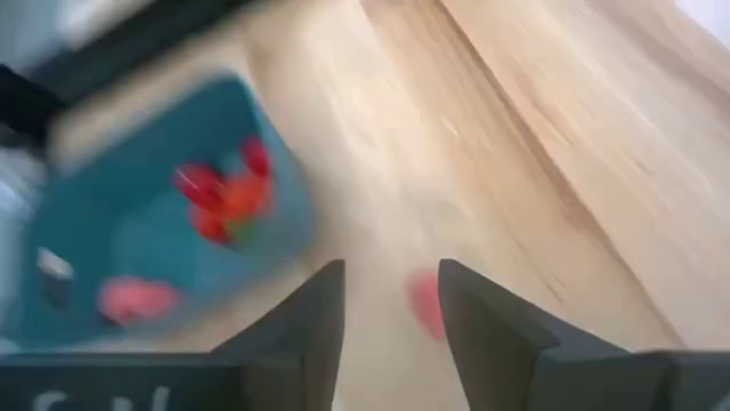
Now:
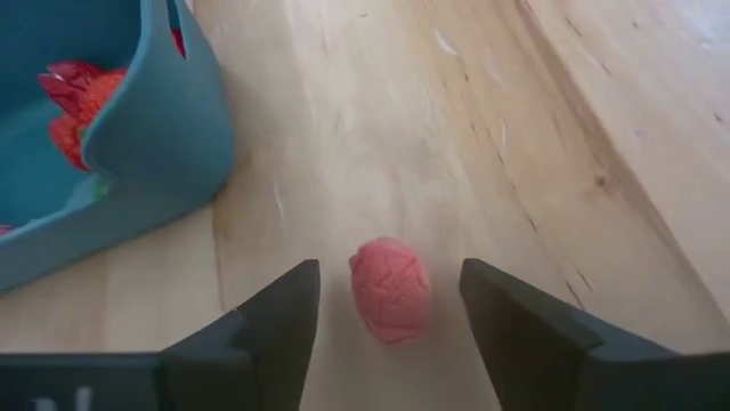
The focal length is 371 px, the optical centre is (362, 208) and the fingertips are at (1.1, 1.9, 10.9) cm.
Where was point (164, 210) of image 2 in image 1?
[282, 262]
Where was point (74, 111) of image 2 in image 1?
[214, 210]
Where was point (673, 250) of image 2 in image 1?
[618, 260]
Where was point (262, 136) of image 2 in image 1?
[332, 205]
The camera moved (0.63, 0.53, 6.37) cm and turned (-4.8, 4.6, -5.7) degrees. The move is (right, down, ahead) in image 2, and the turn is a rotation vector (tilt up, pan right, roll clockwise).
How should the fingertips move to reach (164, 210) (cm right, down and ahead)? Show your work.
Same point in image 1: (282, 262)
Lens distortion: small
Corrected for the turn = (282, 262) rotated by (4.8, -4.6, 5.7) degrees = (247, 222)
Shift in x = 247 - 164 = 83 px
Pixels from centre = 247 - 362 = -115 px
Depth = (focal length * move right - pixels from centre * move ahead) / shift = (371 * 0.63 - (-115) * 6.37) / 83 = (233.73 - (-732.55)) / 83 = 966.28 / 83 = 11.6 cm
Right of the camera = (x - centre x) * depth / focal length = (164 - 362) * 11.6 / 371 = -6.2 cm
Down from the camera = (y - centre y) * depth / focal length = (210 - 208) * 11.6 / 371 = 0.1 cm
From the fingertips = (right, down, depth) - fingertips = (-6.2, 0.1, 11.6) - (1.1, 1.9, 10.9) = (-7.3, -1.8, 0.7) cm
Between the fingers? no
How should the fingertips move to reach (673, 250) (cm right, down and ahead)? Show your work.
Same point in image 1: (618, 260)
Lens distortion: small
Corrected for the turn = (618, 260) rotated by (4.8, -4.6, 5.7) degrees = (569, 249)
Shift in x = 569 - 673 = -104 px
Pixels from centre = 569 - 362 = 207 px
Depth = (focal length * move right - pixels from centre * move ahead) / shift = (371 * 0.63 - 207 * 6.37) / (-104) = (233.73 - 1318.59) / (-104) = -1084.86 / (-104) = 10.4 cm
Right of the camera = (x - centre x) * depth / focal length = (673 - 362) * 10.4 / 371 = 8.7 cm
Down from the camera = (y - centre y) * depth / focal length = (250 - 208) * 10.4 / 371 = 1.2 cm
From the fingertips = (right, down, depth) - fingertips = (8.7, 1.2, 10.4) - (1.1, 1.9, 10.9) = (7.6, -0.7, -0.5) cm
Between the fingers? no
